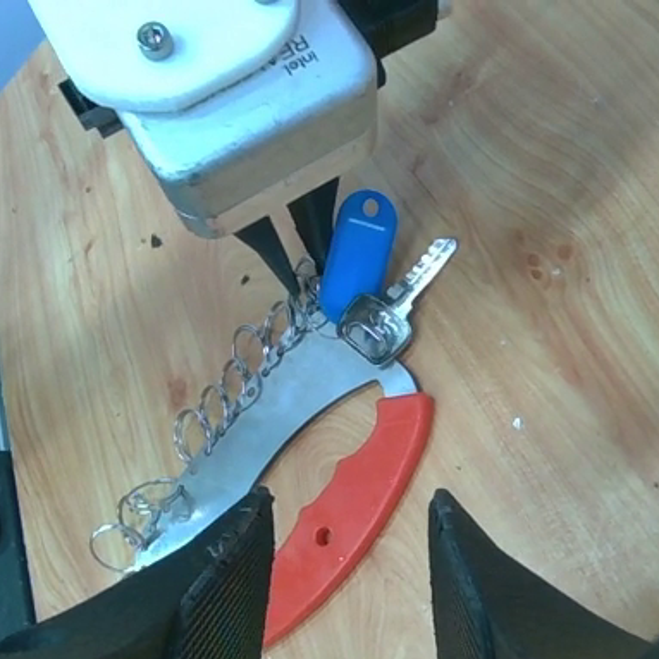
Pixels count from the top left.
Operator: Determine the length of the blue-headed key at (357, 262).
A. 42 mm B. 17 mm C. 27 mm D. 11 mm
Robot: A.
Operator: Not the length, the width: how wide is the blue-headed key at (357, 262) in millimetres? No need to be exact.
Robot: 21 mm
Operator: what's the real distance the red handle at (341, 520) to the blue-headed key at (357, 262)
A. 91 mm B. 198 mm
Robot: A.
